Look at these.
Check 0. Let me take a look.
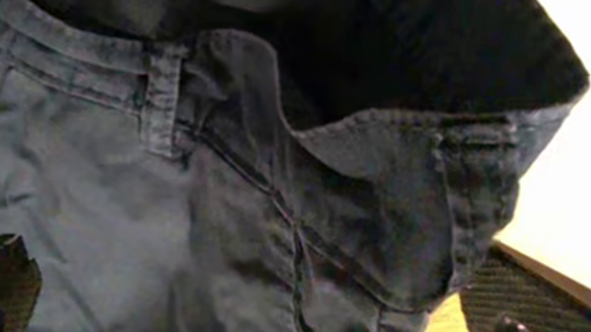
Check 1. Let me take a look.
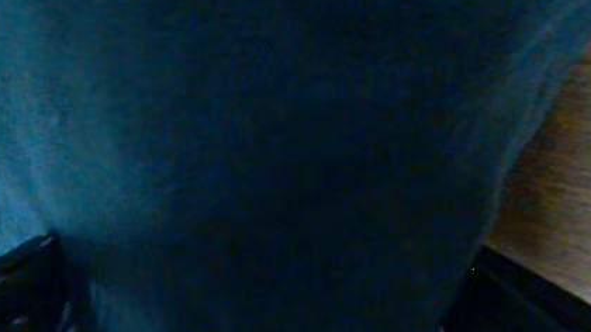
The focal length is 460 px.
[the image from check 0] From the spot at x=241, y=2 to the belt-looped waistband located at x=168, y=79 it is 4 cm.
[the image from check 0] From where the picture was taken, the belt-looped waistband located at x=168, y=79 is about 15 cm away.
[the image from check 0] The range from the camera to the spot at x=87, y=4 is 15 cm.
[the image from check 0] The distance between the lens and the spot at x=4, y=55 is 15 cm.
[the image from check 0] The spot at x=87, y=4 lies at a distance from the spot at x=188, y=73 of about 4 cm.
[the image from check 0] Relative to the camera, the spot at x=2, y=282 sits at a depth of 8 cm.
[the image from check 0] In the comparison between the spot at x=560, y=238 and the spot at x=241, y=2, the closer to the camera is the spot at x=241, y=2.
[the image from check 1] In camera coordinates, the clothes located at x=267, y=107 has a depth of 8 cm.
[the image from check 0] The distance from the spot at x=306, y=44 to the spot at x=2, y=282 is 11 cm.
